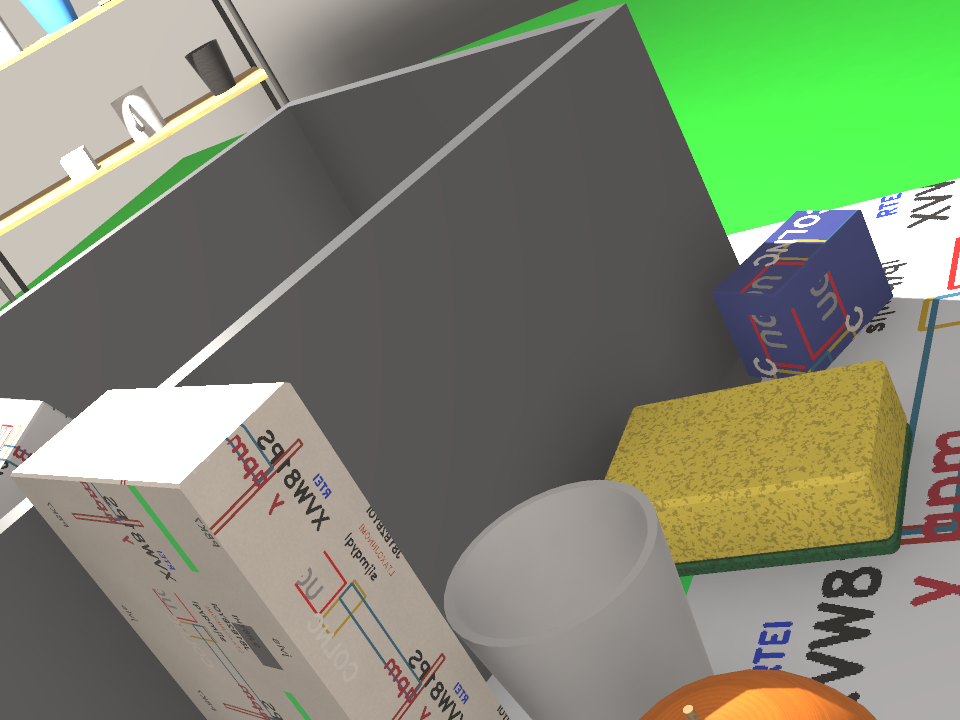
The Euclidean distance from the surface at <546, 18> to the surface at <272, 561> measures 508.2cm.
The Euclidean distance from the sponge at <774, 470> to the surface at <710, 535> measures 3.5cm.
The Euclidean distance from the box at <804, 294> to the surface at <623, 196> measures 8.8cm.
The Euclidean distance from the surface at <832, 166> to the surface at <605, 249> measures 217.0cm.
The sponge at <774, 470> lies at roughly 41.2cm from the camera.
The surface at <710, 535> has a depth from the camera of 42.8cm.
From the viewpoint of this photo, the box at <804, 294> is 50.2cm away.
